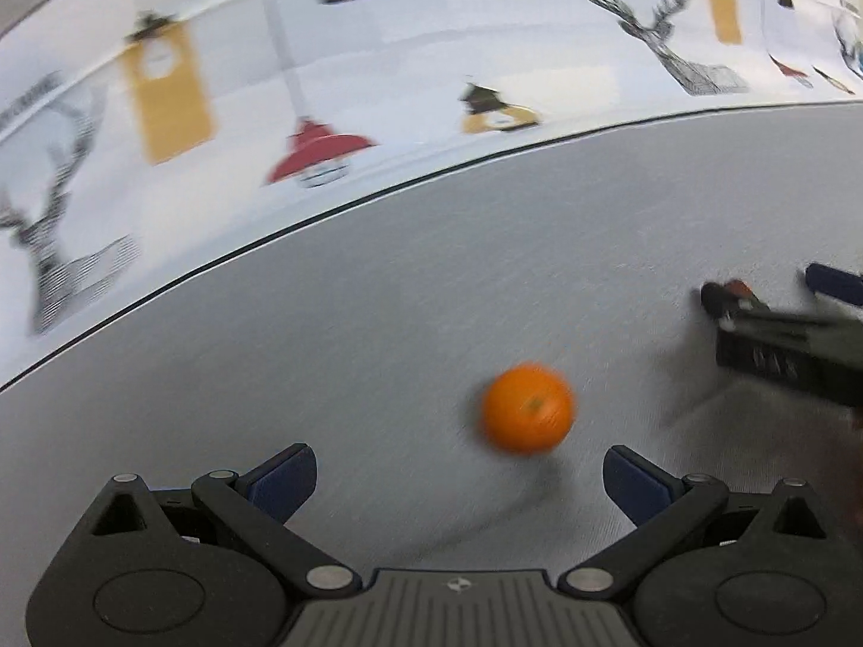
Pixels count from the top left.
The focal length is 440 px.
Measured across, the small orange comes to 38 mm.
